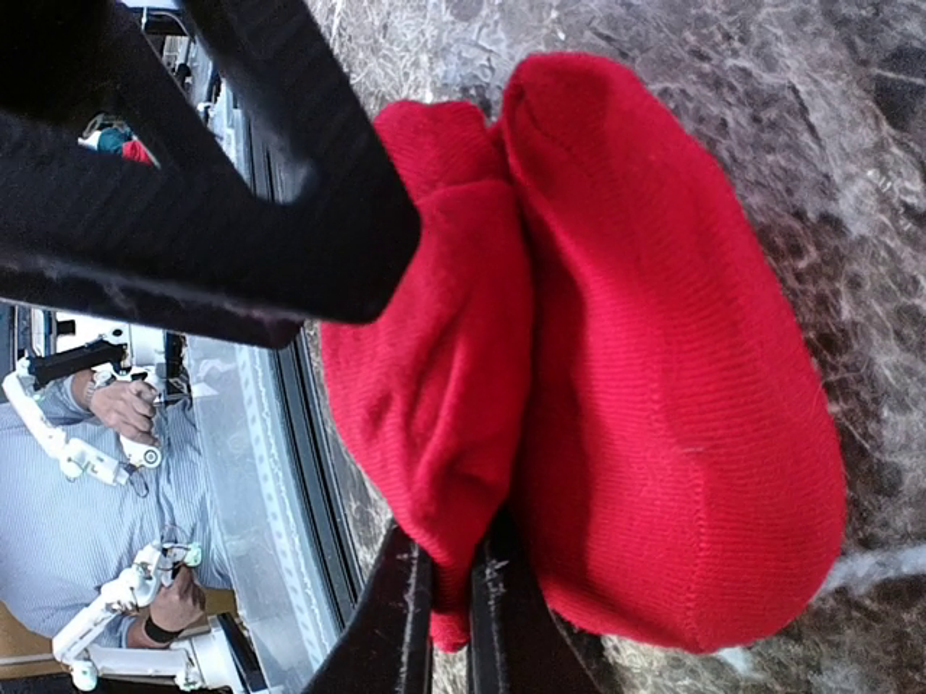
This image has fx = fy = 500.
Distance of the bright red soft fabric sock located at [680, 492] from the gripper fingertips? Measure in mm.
approximately 40 mm

